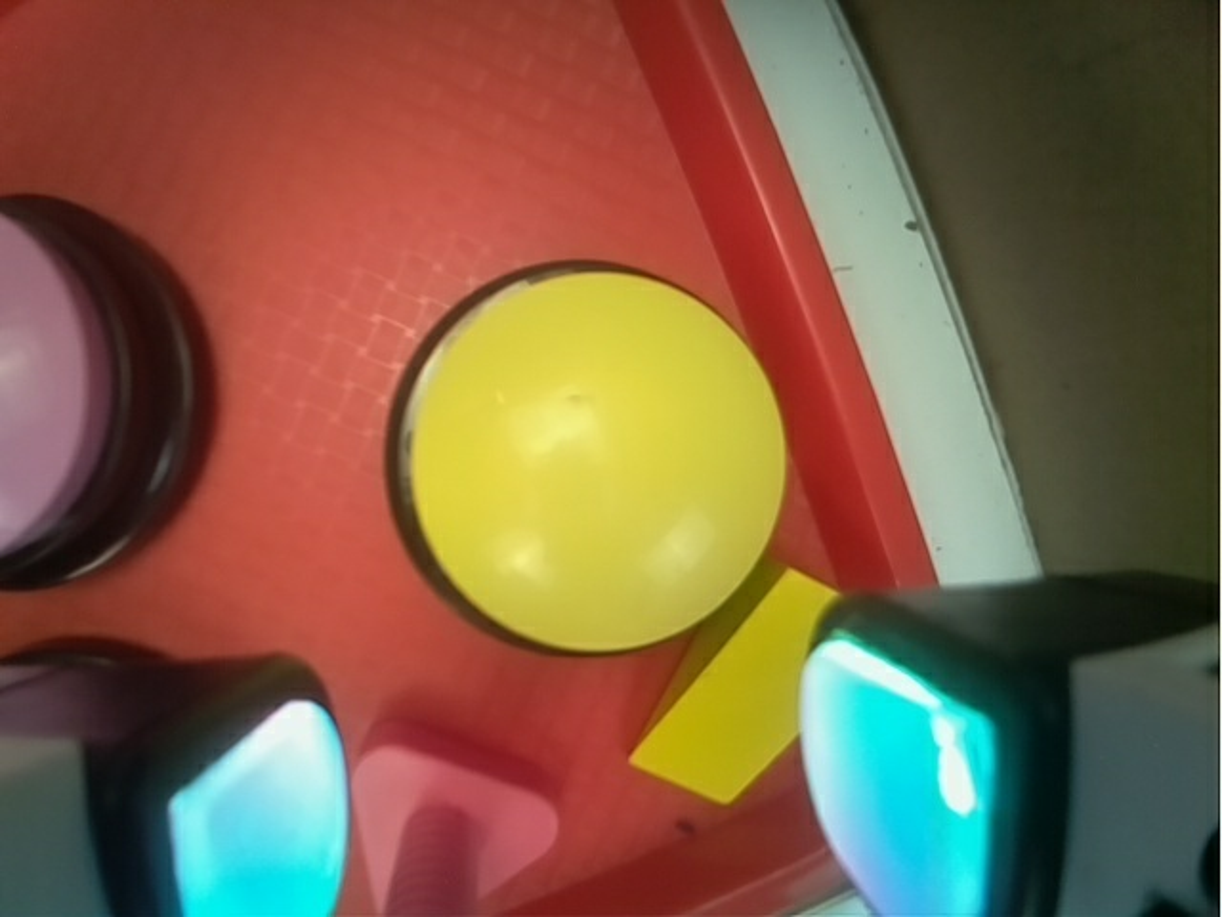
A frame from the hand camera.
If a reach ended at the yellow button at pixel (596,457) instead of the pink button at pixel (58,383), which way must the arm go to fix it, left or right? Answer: Left
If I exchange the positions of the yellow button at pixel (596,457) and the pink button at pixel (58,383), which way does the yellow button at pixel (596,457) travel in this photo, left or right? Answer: Left
